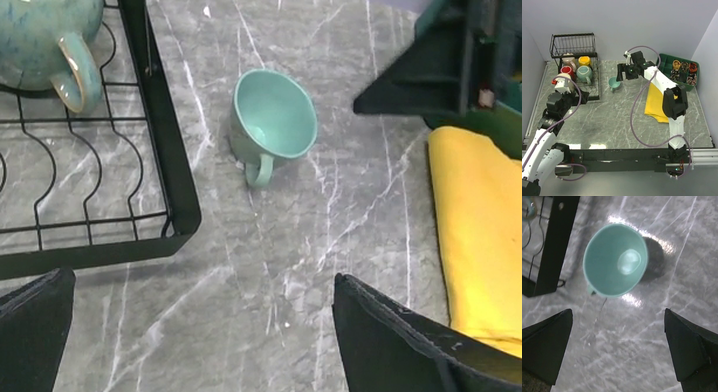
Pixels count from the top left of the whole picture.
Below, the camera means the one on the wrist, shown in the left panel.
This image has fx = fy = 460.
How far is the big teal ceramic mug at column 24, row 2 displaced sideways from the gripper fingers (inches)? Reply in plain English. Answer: Measured sideways from the fingers, the position of the big teal ceramic mug at column 24, row 2 is 4.8 inches left.
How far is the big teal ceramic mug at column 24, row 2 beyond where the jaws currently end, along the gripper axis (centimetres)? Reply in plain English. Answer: The approach depth from the fingertips to the big teal ceramic mug at column 24, row 2 is about 21.3 centimetres.
